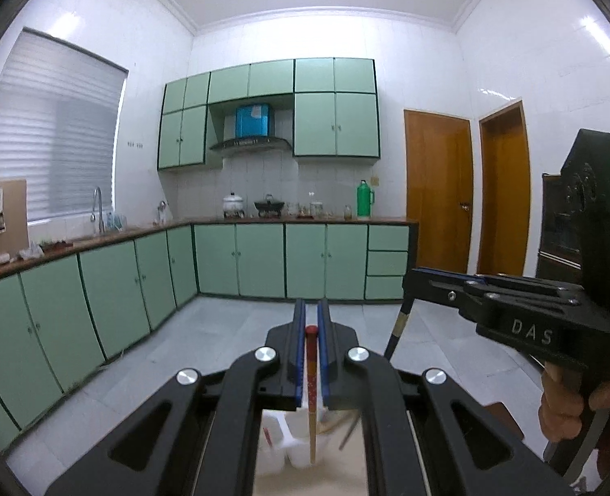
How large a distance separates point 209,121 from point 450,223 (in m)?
2.862

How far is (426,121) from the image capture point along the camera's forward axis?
7.552 ft

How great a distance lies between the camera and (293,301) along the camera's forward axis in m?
2.304

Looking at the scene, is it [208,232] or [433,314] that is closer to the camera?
[433,314]

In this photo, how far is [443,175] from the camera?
2.405 meters

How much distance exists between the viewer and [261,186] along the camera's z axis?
8.729 feet

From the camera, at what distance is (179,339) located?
155.5 centimetres

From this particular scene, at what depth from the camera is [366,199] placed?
6.852ft

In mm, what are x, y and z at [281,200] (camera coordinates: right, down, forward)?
(-256, -516, 2664)

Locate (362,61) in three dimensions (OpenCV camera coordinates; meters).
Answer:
(0.545, -1.786, 1.862)

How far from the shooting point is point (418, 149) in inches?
93.96

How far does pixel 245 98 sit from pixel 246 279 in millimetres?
1774

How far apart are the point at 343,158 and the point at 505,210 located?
5.933 feet

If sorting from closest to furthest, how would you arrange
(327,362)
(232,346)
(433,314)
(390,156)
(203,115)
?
(327,362), (232,346), (433,314), (203,115), (390,156)

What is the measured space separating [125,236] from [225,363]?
41.38 inches

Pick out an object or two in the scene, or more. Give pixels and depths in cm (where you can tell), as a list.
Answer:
- red-topped wooden chopstick (311, 390)
- white plastic utensil holder (299, 447): 28.6 cm

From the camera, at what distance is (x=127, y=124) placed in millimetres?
1725

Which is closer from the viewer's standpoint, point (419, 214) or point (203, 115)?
point (203, 115)
